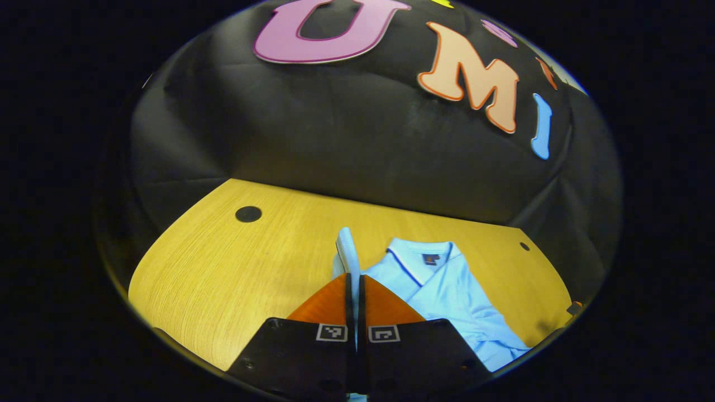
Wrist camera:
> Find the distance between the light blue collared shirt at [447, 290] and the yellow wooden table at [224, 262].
330 mm
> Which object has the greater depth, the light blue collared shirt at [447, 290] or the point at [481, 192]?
The point at [481, 192]
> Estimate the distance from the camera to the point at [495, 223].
485 mm
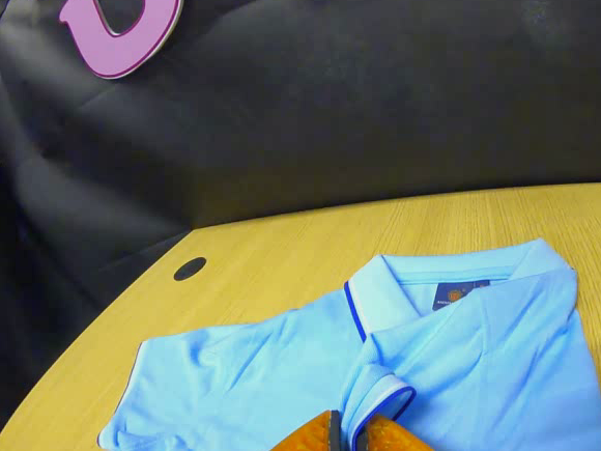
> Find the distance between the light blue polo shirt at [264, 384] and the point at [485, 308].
161 mm
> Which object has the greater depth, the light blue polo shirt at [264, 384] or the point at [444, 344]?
The light blue polo shirt at [264, 384]
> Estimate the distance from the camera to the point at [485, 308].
175 mm
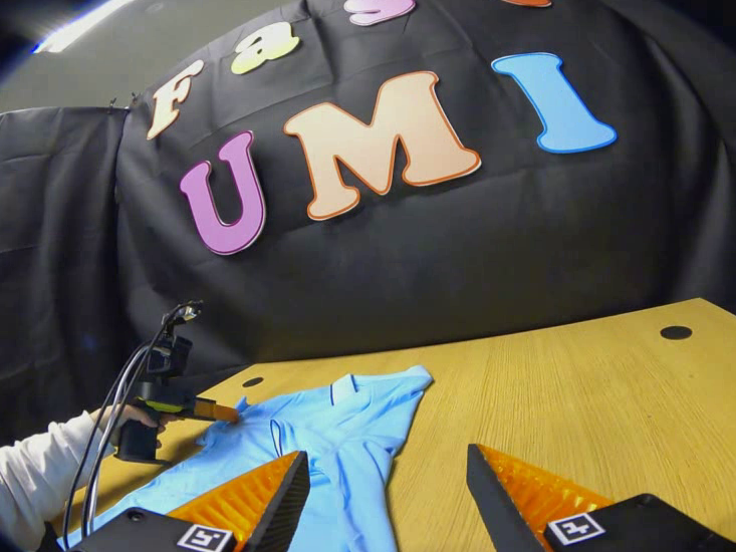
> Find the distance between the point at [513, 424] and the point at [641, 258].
461 mm
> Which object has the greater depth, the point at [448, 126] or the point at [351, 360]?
The point at [351, 360]
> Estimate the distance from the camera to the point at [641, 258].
446 mm
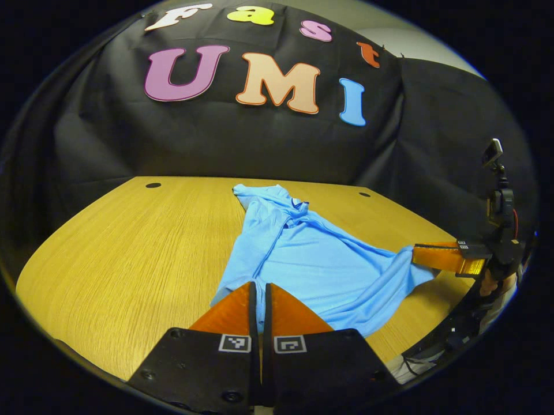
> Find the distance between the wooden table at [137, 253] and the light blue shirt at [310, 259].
268 mm
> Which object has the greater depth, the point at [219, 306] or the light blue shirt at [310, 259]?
The light blue shirt at [310, 259]
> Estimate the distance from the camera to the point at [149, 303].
143 mm
